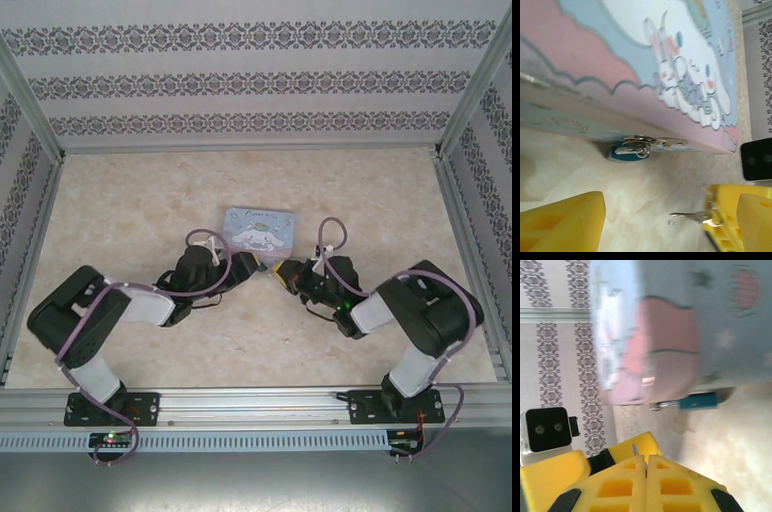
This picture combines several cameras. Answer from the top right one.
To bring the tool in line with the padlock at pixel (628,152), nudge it left.
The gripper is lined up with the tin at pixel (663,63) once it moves 0.1 inches to the left and 2.3 inches up.
